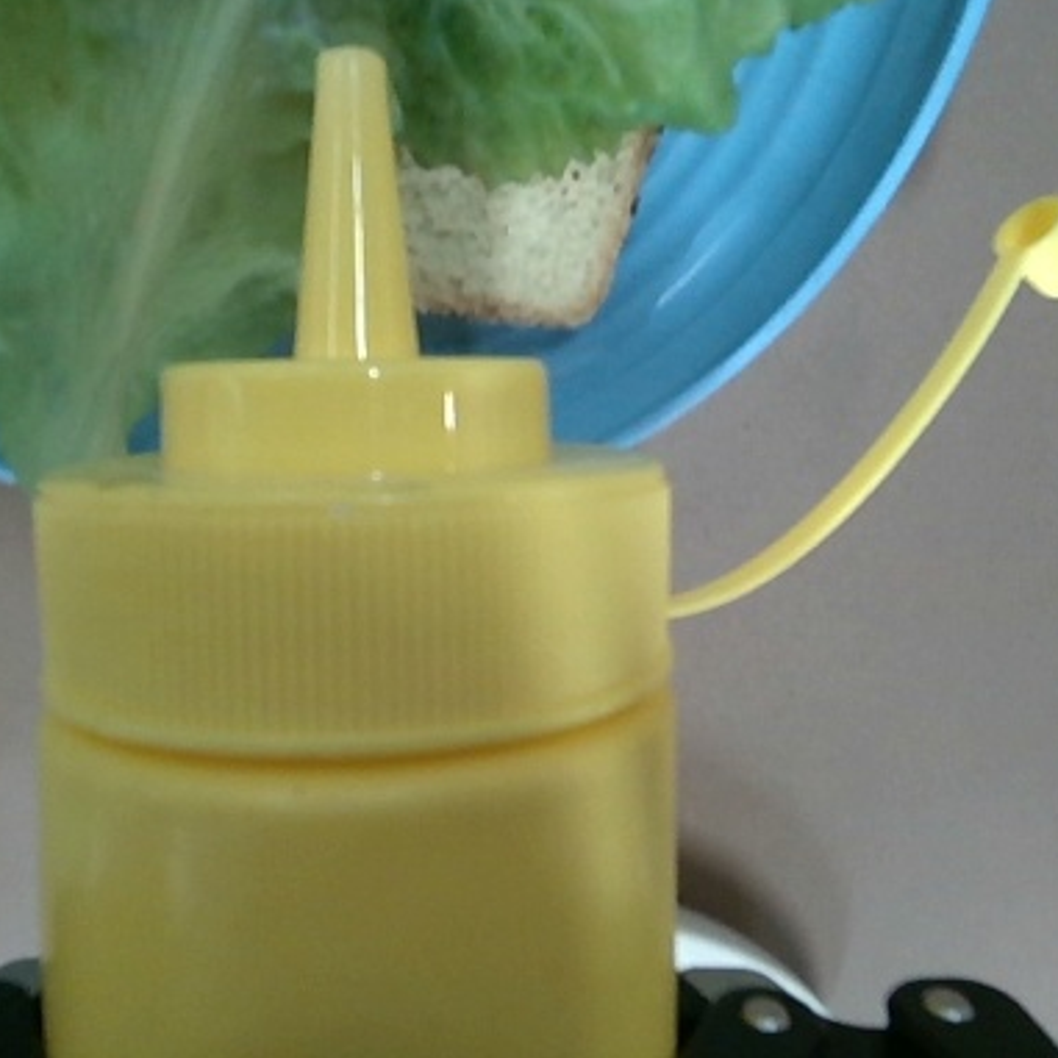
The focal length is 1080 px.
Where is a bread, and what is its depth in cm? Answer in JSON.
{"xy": [520, 254], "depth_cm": 16.8}
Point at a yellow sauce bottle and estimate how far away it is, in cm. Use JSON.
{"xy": [359, 662], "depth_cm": 7.7}
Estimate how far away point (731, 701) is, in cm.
24.3
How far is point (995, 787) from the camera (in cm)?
26.3
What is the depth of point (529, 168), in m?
0.160
